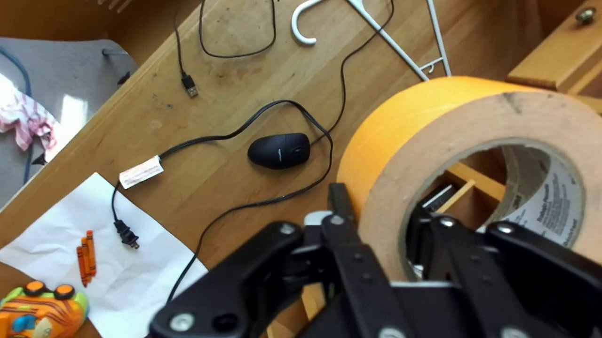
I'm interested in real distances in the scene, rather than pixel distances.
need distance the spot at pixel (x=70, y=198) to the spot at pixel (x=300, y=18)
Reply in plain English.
Straight line: 46.0 cm.
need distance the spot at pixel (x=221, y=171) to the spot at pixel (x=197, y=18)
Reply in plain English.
Straight line: 24.2 cm.
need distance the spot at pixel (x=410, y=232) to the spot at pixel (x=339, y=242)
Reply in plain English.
Straight line: 4.0 cm.
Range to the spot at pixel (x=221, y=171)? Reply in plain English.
59.6 cm or so.
